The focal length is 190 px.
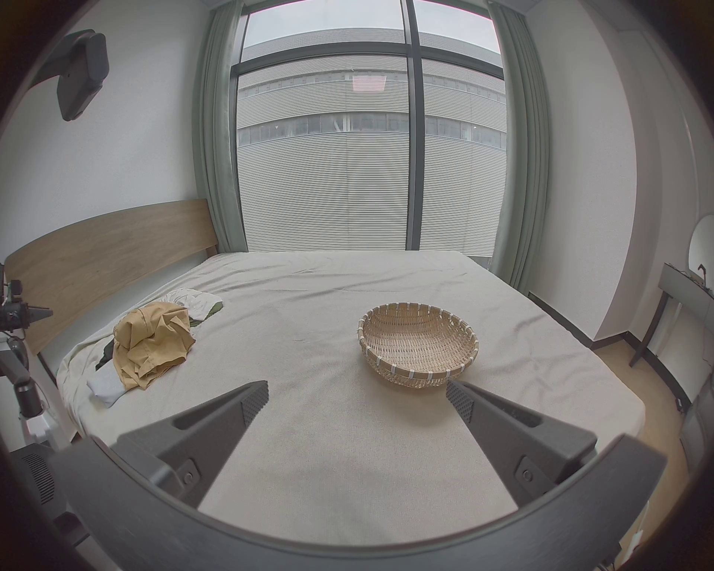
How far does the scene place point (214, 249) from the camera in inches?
54.93

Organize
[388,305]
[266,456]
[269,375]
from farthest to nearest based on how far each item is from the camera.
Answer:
[388,305] > [269,375] > [266,456]

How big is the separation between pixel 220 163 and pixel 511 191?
213.3cm

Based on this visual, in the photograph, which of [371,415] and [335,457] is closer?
[335,457]

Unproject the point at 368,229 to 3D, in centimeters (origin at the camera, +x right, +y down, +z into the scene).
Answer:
(9.2, -44.3, 145.7)

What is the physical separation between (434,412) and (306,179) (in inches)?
60.41

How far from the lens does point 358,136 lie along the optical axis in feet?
3.898

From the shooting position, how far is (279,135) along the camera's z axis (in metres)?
1.174

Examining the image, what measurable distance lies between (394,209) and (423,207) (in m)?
0.223

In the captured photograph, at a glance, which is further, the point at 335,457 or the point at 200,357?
the point at 200,357

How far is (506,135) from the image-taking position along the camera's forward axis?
96.4 centimetres

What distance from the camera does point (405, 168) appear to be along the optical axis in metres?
1.278

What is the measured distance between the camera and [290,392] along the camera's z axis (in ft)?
1.167

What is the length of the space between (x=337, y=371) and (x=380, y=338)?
0.481ft

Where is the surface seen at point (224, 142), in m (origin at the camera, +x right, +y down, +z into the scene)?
(-0.975, -1.062, 1.045)

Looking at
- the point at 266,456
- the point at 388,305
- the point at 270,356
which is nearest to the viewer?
the point at 266,456

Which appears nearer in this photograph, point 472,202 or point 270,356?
point 270,356

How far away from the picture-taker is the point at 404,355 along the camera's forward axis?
0.454 metres

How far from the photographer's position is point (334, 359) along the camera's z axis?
442 millimetres

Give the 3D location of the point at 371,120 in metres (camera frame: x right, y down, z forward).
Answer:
(0.108, -1.201, 1.135)

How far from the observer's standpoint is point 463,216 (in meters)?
1.285

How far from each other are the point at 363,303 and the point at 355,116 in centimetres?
136.2

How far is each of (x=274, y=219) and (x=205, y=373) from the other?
132.1cm
